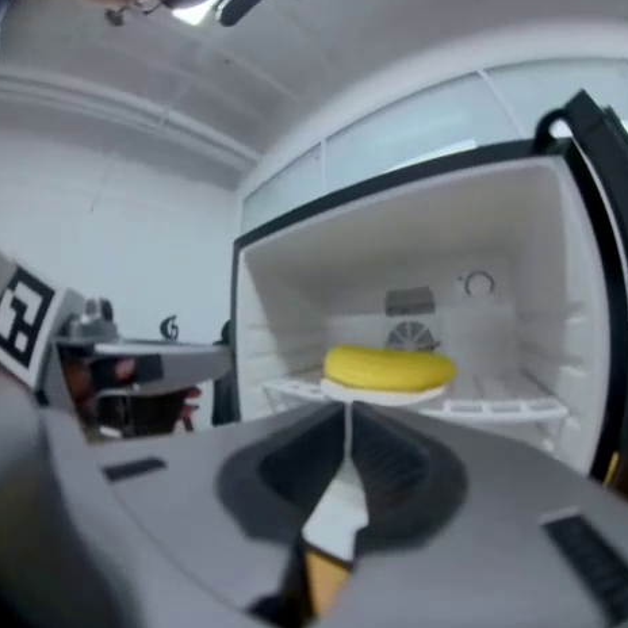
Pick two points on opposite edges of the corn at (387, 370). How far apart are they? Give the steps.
Actual span ≈ 13.8 cm
Edges: (325, 364), (453, 377)
Span in the image = √((453 − 325)² + (377 − 364)²) = 129 px
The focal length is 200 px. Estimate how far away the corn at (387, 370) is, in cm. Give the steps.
Depth = focal length × actual span ÷ span in the image = 200 × 13.8 ÷ 129 = 21.4 cm
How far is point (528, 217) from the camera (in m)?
0.157
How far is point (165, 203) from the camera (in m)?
1.385
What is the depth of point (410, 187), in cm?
15.1
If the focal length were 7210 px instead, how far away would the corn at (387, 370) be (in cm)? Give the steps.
Depth = focal length × actual span ÷ span in the image = 7210 × 13.8 ÷ 129 = 771.3 cm
